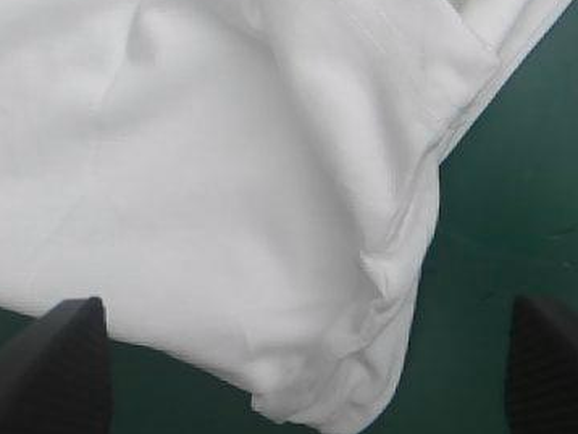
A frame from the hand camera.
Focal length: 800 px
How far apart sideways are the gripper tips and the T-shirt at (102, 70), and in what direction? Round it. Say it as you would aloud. left seven centimetres
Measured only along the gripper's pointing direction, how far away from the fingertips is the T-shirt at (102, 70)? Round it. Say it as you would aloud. seventeen centimetres
